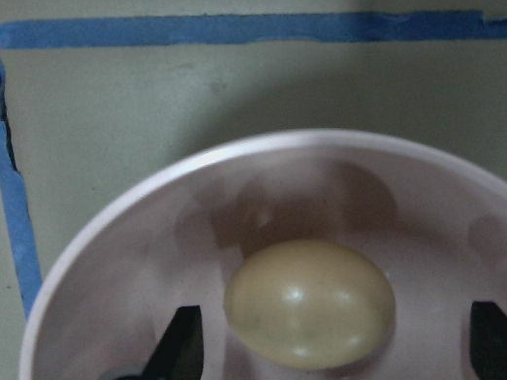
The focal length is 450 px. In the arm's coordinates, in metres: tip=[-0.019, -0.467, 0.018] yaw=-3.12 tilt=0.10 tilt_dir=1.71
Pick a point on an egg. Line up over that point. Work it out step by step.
Egg: at (309, 304)
Where the gripper would land: (333, 317)
Gap right in the picture: about -0.009 m
Gap up in the picture: about 0.015 m
Picture right, in the arm's axes = (cos(yaw), sin(yaw)) = (cos(-3.12), sin(-3.12)) = (-1.000, -0.022)
Picture up, in the arm's axes = (-sin(yaw), cos(yaw)) = (0.022, -1.000)
Move = gap right * picture right + gap up * picture up = -0.009 * (-1.000, -0.022) + 0.015 * (0.022, -1.000) = (0.009, -0.015) m
Goal = tip + move = (-0.019, -0.467) + (0.009, -0.015) = (-0.010, -0.482) m
Length of the move = sqrt(0.009^2 + (-0.015)^2) = 0.017 m
Already lined up (within 0.02 m)? 0.017 < 0.02, so yes
